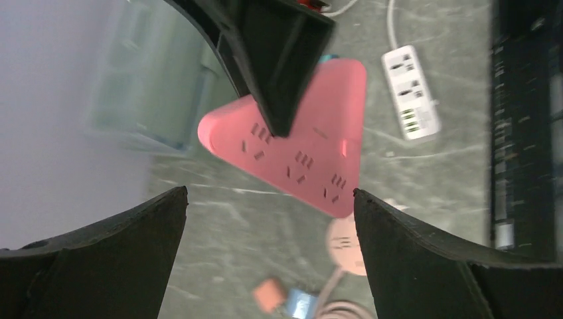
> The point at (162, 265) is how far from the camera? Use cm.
12.1 centimetres
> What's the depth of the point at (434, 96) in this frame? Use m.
0.461 metres
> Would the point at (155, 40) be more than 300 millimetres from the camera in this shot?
yes
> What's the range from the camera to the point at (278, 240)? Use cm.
52.6 centimetres
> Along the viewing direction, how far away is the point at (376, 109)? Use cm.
50.0 centimetres
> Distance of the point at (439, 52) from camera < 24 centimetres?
no
